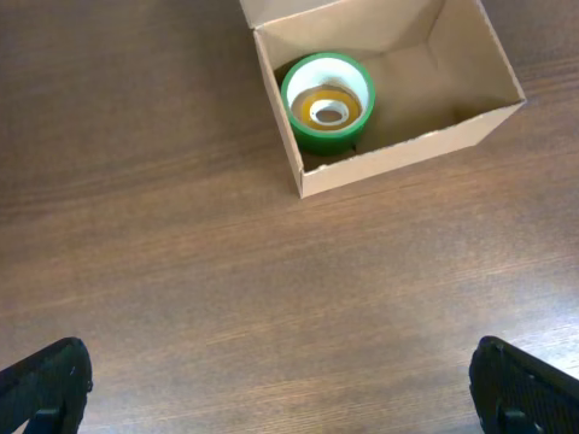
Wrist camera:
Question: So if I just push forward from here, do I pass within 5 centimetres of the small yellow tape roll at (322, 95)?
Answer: Yes

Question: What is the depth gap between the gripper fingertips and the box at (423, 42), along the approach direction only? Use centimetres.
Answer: Approximately 41.0 centimetres.

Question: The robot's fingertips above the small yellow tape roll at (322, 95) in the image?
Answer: No.

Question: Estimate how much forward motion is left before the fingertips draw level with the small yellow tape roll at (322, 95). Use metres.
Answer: Approx. 0.356 metres.

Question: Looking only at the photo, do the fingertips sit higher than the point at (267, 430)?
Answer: Yes.

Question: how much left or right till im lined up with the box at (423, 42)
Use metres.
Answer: 0.156 metres to the right, more or less.

